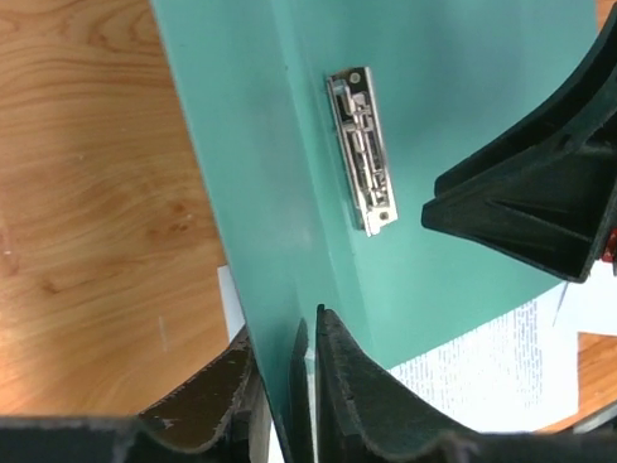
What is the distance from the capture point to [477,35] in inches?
14.14

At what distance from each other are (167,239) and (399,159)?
154 millimetres

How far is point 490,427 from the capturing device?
17.07 inches

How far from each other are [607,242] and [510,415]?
0.851ft

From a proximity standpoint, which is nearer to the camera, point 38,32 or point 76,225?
point 38,32

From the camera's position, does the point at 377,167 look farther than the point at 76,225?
Yes

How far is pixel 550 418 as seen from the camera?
1.525 feet

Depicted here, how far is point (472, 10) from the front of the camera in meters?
0.354

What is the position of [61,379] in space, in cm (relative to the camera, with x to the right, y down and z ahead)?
(-13.3, 7.9, 28.7)

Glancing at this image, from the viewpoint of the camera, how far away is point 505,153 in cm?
26.6

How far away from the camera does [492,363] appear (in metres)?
0.422

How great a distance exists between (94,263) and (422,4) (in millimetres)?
245

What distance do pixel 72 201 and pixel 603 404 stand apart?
480mm

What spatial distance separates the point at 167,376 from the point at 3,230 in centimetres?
11.9

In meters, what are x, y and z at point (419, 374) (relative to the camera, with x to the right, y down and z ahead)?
(0.080, 0.103, 0.392)

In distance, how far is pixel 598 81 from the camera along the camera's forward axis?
236 millimetres

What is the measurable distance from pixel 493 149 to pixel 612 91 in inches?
2.88

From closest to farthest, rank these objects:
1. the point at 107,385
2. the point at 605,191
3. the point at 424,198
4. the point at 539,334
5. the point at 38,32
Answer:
the point at 605,191 < the point at 38,32 < the point at 107,385 < the point at 424,198 < the point at 539,334

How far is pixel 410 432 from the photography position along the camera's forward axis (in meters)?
0.070

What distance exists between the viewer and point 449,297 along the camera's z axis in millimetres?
391

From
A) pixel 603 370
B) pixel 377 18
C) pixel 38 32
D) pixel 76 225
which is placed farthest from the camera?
pixel 603 370

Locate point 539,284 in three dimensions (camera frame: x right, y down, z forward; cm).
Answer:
(18.1, 4.2, 42.8)

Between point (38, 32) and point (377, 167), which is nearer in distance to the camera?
point (38, 32)
